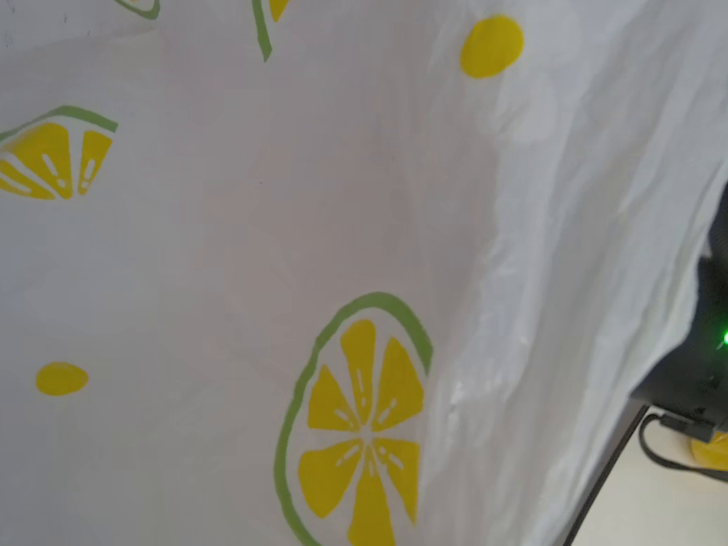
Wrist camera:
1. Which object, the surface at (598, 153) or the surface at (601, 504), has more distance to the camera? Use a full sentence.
Comparing how far the surface at (598, 153) and the surface at (601, 504) are from the camera, the farther is the surface at (601, 504).
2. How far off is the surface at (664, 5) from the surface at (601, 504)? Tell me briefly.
The surface at (601, 504) and the surface at (664, 5) are 29.4cm apart.
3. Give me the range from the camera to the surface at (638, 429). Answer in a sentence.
The camera's distance to the surface at (638, 429) comes out to 30.3cm.
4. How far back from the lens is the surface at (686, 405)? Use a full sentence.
The estimated depth of the surface at (686, 405) from the camera is 15.5cm.
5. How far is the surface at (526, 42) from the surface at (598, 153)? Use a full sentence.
The surface at (526, 42) and the surface at (598, 153) sit about 1.9cm from each other.
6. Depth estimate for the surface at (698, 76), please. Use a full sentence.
The range from the camera to the surface at (698, 76) is 7.6cm.
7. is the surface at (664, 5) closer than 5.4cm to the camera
No
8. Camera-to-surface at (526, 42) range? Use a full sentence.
The distance from the camera to the surface at (526, 42) is 7.4cm.
